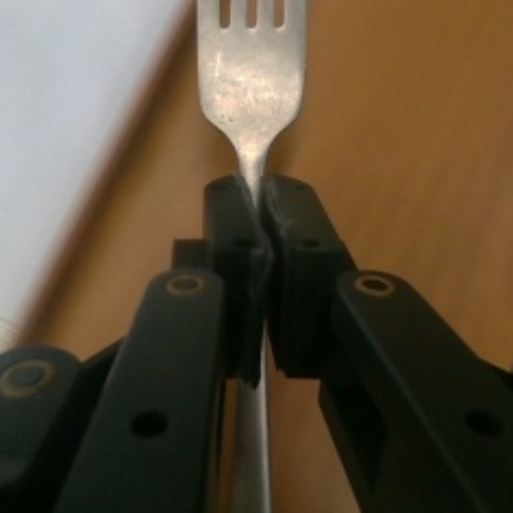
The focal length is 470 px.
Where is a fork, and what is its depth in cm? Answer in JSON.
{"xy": [251, 57], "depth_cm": 10.9}
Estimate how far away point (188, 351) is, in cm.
6.5
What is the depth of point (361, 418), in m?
0.08
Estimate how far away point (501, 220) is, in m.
0.13
